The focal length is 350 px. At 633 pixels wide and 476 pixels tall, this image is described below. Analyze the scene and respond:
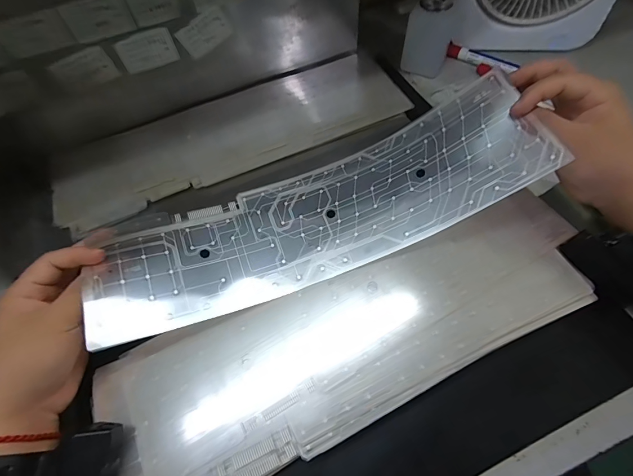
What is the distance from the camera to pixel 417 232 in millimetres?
315

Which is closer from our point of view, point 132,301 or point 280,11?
point 132,301

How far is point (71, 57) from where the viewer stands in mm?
368

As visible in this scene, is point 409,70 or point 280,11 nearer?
point 280,11

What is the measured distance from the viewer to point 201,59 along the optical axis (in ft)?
1.398

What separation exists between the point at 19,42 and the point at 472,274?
1.602ft

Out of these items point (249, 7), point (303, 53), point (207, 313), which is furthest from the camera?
point (303, 53)

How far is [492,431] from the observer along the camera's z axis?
0.285 metres

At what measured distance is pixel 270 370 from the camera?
28.4cm

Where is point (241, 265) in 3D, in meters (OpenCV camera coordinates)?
(-0.069, 0.025, 0.322)

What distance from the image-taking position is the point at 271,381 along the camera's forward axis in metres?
0.280

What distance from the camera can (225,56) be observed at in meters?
0.432

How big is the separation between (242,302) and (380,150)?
0.200 meters

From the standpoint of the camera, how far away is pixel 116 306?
0.906ft

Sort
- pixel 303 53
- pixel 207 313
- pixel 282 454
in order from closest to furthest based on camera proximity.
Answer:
pixel 282 454
pixel 207 313
pixel 303 53

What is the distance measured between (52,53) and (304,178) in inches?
11.43

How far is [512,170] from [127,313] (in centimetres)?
33.7

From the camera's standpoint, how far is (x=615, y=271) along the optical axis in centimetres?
30.5

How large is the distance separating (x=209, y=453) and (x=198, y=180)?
27.8 centimetres

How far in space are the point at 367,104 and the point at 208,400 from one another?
0.386 metres

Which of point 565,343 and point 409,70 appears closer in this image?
point 565,343

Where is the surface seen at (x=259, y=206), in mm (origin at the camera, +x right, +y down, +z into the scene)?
(-57, -32, 345)

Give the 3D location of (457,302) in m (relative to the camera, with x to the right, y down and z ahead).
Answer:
(0.123, 0.056, 0.305)
